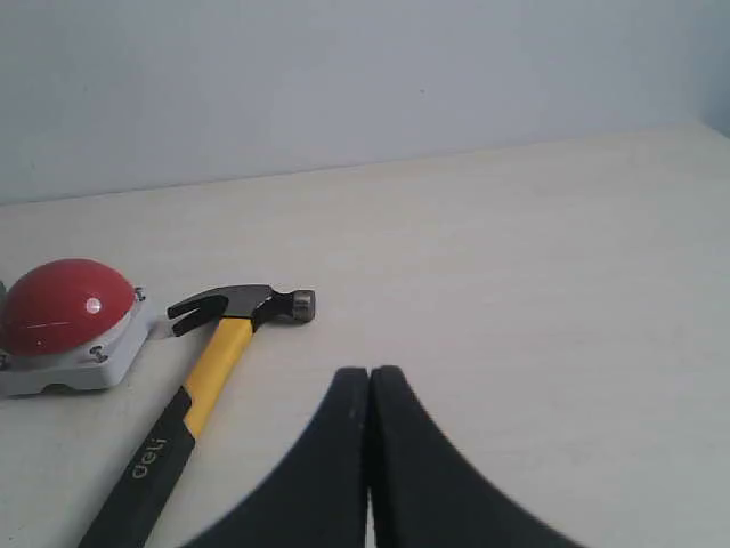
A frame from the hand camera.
If the hammer at [217, 365] were knocked straight sideways toward the closer of the photo's left and right edges, which edge would it head for, left or right?
left
Which way, right or left in the camera's view, would the hammer at [217, 365] move if kicked on the side turned toward the red button at [62, 301]?
right
In an upside-down mirrored copy of this picture, flipped only top to bottom, which half holds the red button at [62, 301]: left or right?
left
